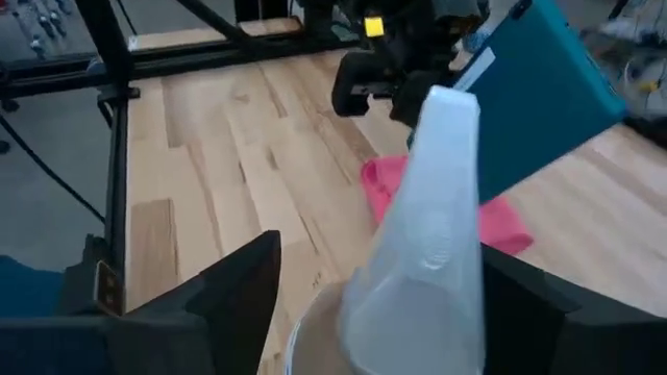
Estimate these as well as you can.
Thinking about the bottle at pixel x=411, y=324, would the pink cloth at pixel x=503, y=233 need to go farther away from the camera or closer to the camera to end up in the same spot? closer
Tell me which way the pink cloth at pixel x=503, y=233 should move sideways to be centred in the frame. left
